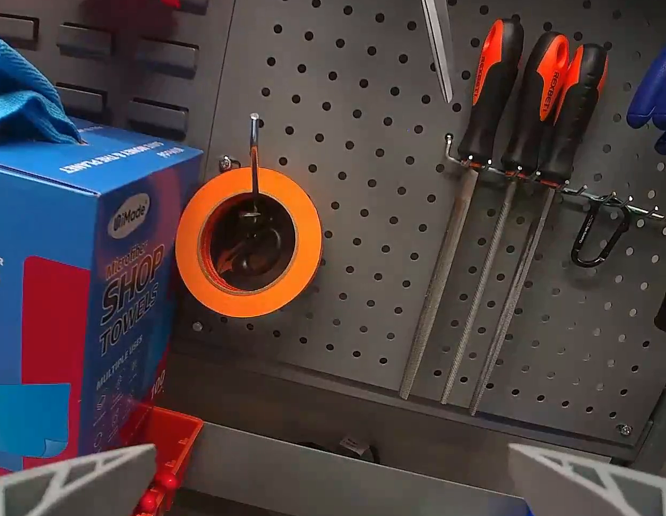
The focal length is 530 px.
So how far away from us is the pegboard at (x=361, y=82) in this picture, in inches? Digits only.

16.8

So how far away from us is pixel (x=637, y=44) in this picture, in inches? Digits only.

15.8

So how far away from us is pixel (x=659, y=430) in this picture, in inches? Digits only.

18.5

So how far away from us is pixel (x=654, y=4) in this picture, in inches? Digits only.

15.4

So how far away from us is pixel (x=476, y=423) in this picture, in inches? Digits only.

19.1

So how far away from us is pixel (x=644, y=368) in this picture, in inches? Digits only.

18.1

